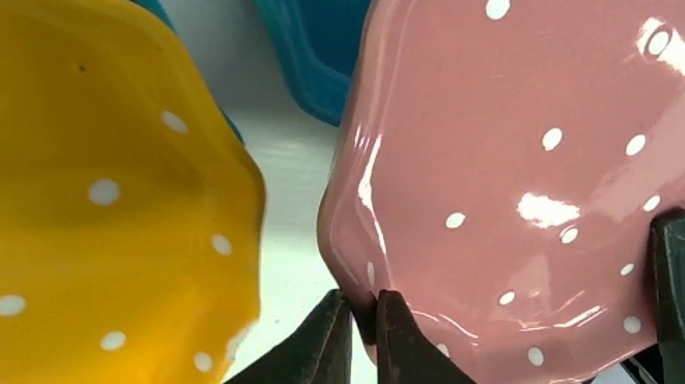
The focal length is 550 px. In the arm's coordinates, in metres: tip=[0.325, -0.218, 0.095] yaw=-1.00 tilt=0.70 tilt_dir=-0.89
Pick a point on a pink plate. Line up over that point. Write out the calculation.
Pink plate: pixel (589, 63)
Spot straight below the gripper: (365, 298)
Offset right in the picture ~ 0.067 m
Offset up in the picture ~ 0.050 m
Picture right, in the arm's axes = (cos(yaw), sin(yaw)) = (cos(-1.00), sin(-1.00)) = (0.540, -0.841)
Picture up, in the arm's axes = (-sin(yaw), cos(yaw)) = (0.841, 0.540)
Move = offset right * picture right + offset up * picture up = 0.067 * (0.540, -0.841) + 0.050 * (0.841, 0.540) = (0.078, -0.029) m
New position = tip + move = (0.325, -0.218) + (0.078, -0.029) = (0.403, -0.247) m
Distance to move = sqrt(0.078**2 + (-0.029)**2) = 0.083 m
Already lined up (within 0.02 m)? 0.083 >= 0.02, so no
